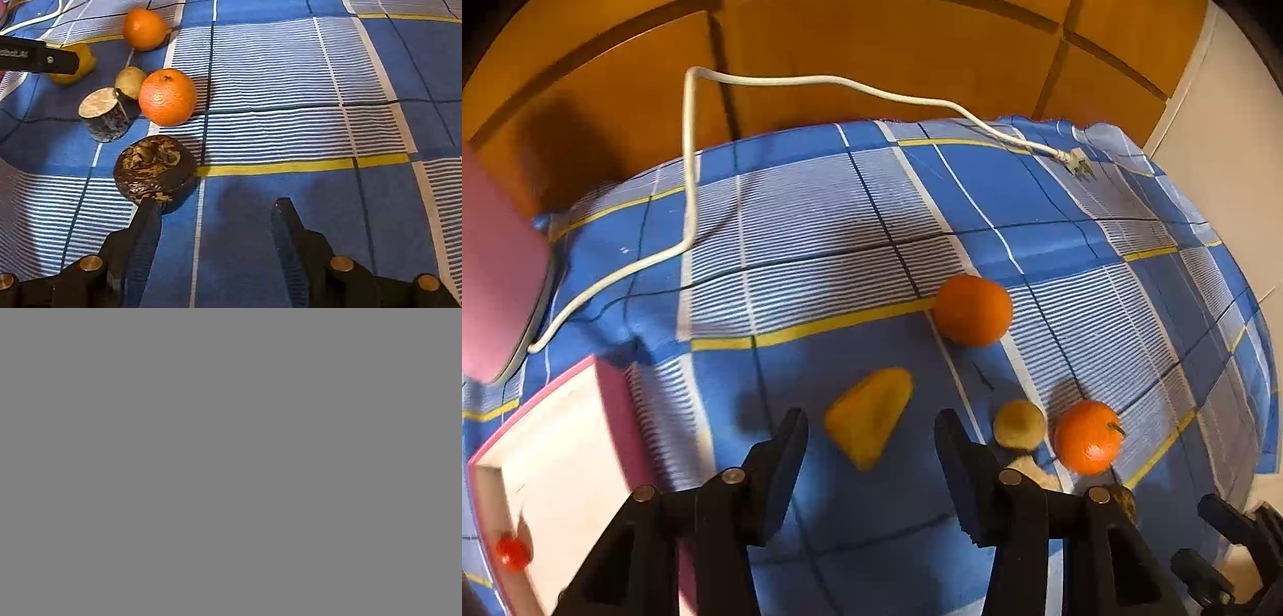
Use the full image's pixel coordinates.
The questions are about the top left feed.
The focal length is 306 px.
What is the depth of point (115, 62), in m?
0.27
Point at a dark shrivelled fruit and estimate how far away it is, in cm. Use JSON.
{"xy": [154, 168], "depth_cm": 16.2}
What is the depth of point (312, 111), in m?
0.20
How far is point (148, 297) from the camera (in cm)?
13.6
